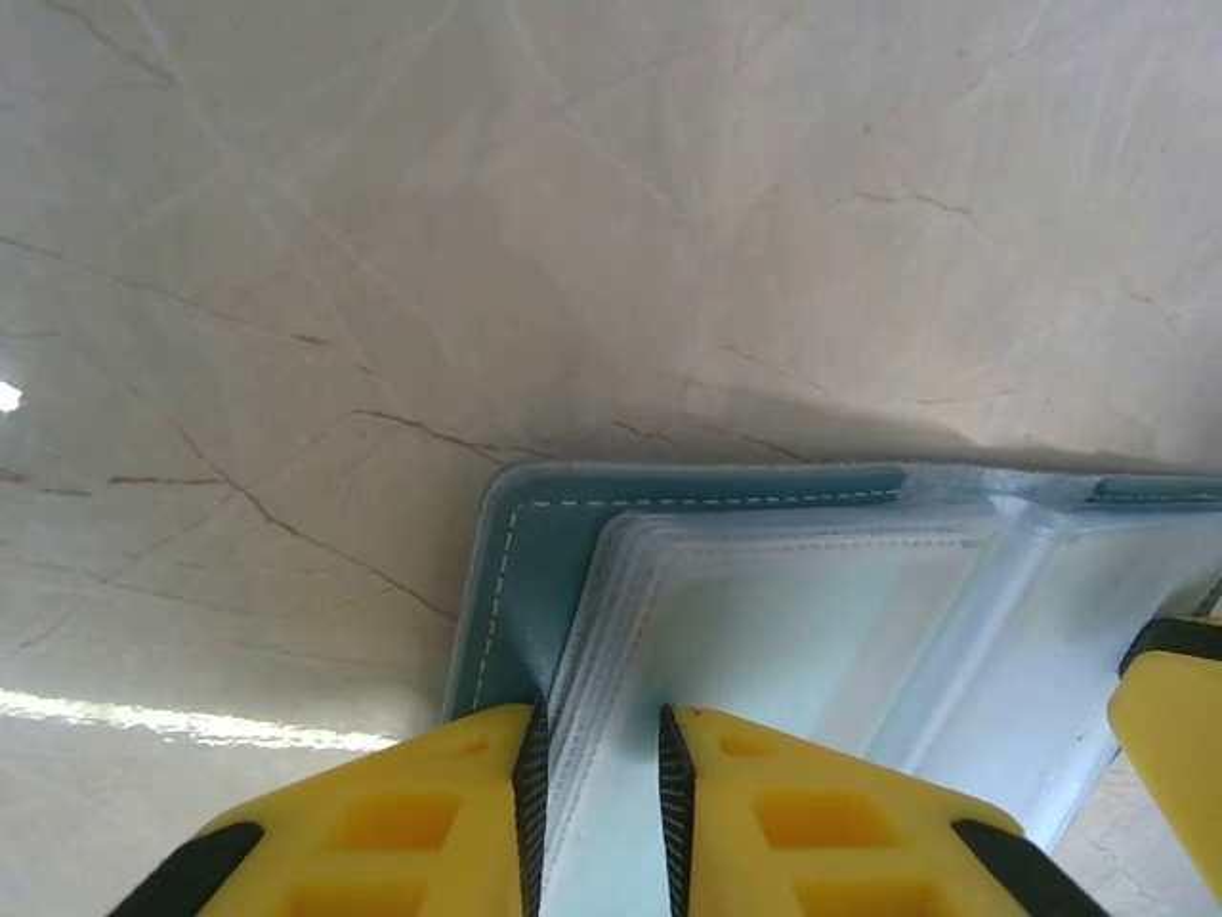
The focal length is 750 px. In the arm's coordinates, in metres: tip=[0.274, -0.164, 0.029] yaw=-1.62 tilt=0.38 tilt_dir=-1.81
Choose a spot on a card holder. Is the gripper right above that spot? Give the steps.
Card holder: pixel (764, 631)
Where the gripper would land: (605, 743)
Gap right in the picture ≈ 0.021 m
Gap up in the picture ≈ 0.011 m
Picture right, in the arm's axes = (cos(yaw), sin(yaw)) = (cos(-1.62), sin(-1.62)) = (-0.049, -0.999)
Picture up, in the arm's axes = (-sin(yaw), cos(yaw)) = (0.999, -0.049)
Move = gap right × picture right + gap up × picture up = 0.021 × (-0.049, -0.999) + 0.011 × (0.999, -0.049) = (0.010, -0.022) m
Target = tip + move = (0.274, -0.164) + (0.010, -0.022) = (0.284, -0.186) m
Distance to move = √(0.010² + (-0.022)²) = 0.024 m
Lined up (within 0.02 m)? 0.024 ≥ 0.02, so no
